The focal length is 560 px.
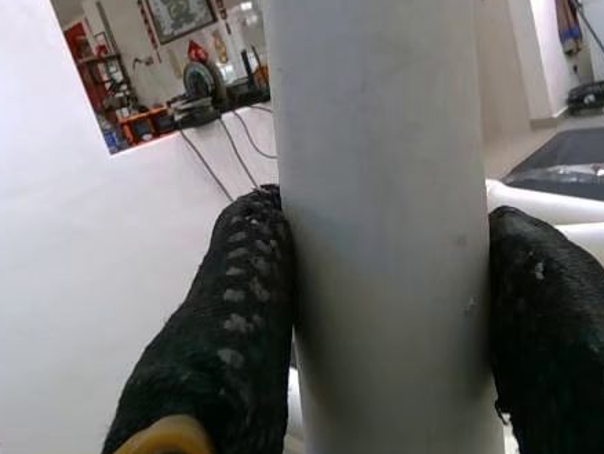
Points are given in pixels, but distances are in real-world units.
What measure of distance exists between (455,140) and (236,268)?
0.035m

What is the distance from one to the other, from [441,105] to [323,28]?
2.0 centimetres

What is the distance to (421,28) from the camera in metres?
0.073

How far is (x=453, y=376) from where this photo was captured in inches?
3.26

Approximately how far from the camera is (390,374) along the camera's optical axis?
83 millimetres

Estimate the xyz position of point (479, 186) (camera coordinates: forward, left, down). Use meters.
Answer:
(0.083, -0.027, -0.006)

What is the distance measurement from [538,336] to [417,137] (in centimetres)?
3.0

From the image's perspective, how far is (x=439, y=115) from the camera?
7.5cm

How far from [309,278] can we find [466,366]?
0.088ft

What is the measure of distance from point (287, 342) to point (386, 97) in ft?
0.117

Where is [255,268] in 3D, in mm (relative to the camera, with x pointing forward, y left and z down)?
(76, 6, 5)

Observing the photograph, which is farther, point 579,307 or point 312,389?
point 312,389

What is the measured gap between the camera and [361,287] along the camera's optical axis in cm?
8.1

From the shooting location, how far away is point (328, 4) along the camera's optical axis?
7.3 centimetres

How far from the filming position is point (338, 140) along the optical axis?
7.8cm

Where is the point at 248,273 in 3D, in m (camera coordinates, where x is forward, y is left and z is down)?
(0.074, 0.007, 0.006)

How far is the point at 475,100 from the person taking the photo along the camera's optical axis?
0.262 feet

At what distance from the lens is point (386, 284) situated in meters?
0.080
